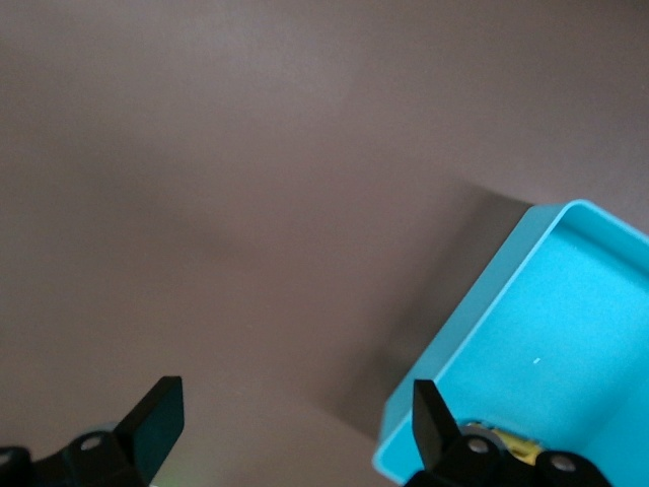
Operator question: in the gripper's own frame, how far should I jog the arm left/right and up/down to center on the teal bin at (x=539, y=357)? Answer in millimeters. 257 millimeters to the right, 101 millimeters down
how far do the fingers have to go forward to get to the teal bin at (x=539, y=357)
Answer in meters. 0.27 meters
